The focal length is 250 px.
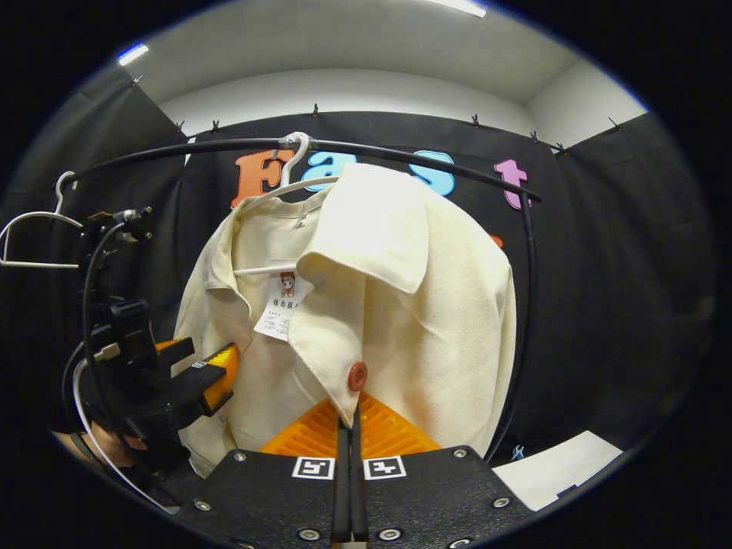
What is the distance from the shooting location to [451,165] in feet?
1.151

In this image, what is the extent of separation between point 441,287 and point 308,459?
144 mm

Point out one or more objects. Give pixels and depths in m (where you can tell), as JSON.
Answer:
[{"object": "black upright post", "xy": [529, 319], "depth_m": 0.388}, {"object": "pale sheet", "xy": [563, 465]}, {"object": "black cloth wall", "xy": [611, 259]}]

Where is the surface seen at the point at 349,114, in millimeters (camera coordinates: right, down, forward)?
(-63, -938, 1009)

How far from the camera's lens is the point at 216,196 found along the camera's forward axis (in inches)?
36.93

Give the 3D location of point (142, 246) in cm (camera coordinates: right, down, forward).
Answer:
(-96.0, -14.9, 72.3)

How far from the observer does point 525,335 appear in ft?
1.289

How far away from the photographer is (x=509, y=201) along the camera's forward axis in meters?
0.950

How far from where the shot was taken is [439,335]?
6.14 inches

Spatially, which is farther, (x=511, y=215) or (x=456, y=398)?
(x=511, y=215)

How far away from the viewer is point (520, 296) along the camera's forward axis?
91.9 centimetres

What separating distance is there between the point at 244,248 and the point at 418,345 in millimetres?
257

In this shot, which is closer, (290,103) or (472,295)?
(472,295)

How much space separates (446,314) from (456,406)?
7.6 cm

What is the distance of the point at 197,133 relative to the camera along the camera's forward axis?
95.2 cm

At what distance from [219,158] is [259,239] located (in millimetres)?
1038

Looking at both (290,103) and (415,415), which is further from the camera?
(290,103)

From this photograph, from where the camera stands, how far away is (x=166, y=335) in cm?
76.1
